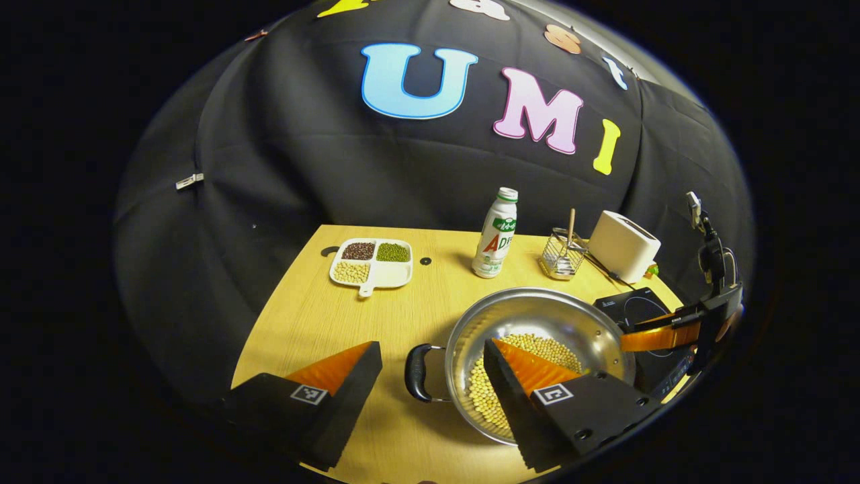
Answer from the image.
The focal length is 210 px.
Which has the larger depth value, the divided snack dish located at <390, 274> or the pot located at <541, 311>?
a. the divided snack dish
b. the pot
a. the divided snack dish
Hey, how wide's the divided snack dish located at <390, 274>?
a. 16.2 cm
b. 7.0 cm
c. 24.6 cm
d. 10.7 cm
a. 16.2 cm
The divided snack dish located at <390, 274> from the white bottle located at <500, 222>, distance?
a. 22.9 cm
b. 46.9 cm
a. 22.9 cm
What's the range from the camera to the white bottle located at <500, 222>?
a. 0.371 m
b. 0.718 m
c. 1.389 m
a. 0.371 m
